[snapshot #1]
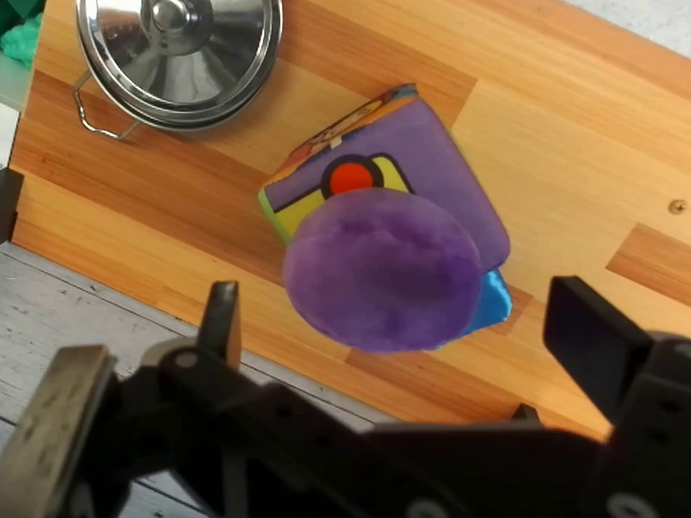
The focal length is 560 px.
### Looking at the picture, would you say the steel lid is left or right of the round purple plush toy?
left

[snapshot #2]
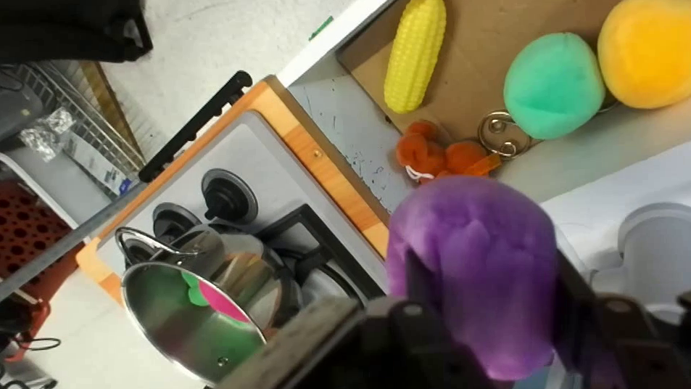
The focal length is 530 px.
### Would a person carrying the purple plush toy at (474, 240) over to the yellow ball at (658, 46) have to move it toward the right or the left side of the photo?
right

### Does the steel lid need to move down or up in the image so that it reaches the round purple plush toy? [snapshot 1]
down

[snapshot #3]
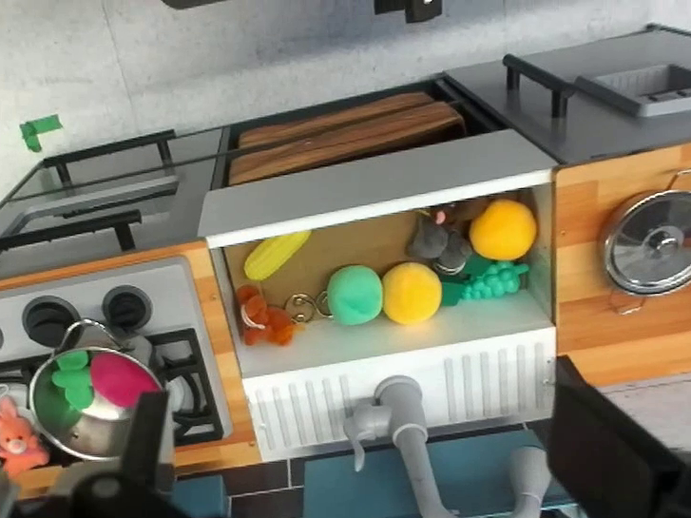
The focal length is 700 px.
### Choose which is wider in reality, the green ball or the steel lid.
steel lid

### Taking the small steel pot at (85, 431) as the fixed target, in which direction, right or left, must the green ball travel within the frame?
left

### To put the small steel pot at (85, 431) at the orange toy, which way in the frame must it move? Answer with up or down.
up

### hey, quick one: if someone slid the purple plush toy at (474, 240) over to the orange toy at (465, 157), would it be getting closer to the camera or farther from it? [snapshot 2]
farther

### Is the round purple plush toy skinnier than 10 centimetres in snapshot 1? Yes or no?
Yes

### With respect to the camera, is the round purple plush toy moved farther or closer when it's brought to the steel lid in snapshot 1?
farther

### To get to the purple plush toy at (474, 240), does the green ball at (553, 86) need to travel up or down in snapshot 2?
down

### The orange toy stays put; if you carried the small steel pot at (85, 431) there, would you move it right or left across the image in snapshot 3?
right

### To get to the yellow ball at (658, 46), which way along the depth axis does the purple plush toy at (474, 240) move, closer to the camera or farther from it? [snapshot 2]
farther

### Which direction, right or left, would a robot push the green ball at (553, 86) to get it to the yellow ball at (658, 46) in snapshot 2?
right

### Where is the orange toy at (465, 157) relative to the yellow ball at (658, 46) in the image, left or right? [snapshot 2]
left

